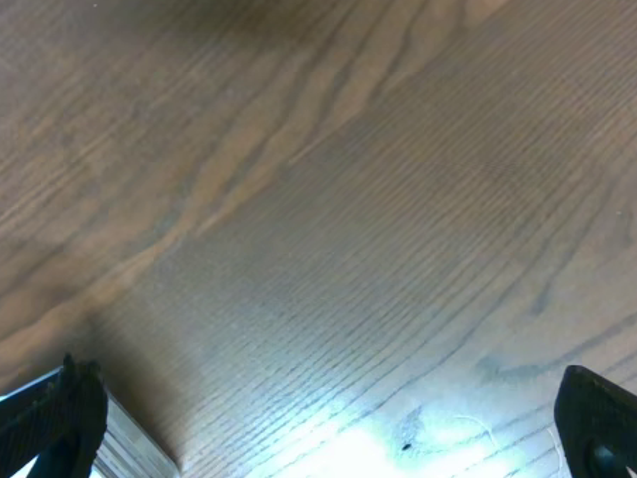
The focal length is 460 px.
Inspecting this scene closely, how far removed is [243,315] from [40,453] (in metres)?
0.227

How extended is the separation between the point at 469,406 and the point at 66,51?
0.352 m

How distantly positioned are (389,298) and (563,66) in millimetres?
189

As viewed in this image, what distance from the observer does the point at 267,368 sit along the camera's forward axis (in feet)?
1.000

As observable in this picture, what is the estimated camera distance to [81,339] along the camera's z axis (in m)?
0.305

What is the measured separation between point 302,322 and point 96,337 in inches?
5.37

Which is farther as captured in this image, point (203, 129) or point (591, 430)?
point (203, 129)

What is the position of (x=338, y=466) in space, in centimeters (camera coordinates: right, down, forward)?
(1.4, 15.3, 30.9)

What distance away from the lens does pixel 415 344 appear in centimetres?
30.3

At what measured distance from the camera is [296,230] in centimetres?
29.9

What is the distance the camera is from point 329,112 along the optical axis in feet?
0.965

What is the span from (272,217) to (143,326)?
4.40 inches

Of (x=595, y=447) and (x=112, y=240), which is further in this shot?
(x=112, y=240)

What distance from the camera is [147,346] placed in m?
0.305

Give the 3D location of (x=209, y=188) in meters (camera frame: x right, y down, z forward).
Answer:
(-0.070, -0.033, 0.298)

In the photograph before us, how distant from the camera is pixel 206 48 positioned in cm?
29.2

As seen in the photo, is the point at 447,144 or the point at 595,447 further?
the point at 447,144

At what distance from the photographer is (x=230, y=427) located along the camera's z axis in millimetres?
308

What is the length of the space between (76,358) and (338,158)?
0.218 m

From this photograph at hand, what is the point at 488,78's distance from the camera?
0.292m

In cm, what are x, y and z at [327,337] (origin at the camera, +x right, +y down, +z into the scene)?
(0.6, 6.5, 30.3)
